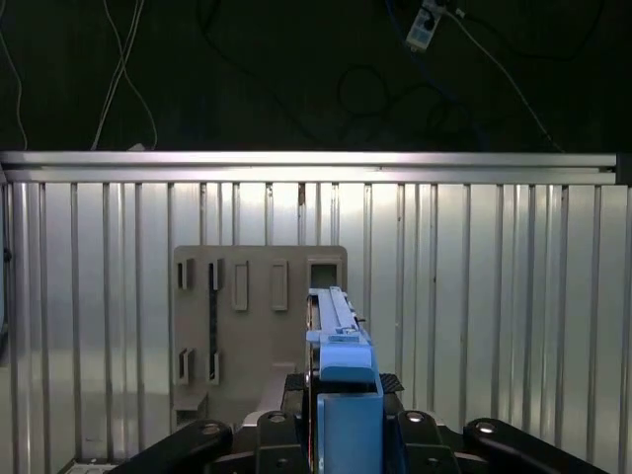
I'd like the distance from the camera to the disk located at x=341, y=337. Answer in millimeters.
The depth is 149 millimetres.
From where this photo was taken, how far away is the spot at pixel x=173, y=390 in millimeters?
I'd estimate 485 millimetres.
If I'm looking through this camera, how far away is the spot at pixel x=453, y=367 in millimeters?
It's about 477 millimetres away.
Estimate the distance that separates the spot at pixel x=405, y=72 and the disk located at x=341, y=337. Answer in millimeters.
I get 1313 millimetres.
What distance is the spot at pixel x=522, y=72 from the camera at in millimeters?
Roughly 1279 millimetres from the viewpoint.
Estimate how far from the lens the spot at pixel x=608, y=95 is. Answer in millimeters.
It's about 1283 millimetres away.
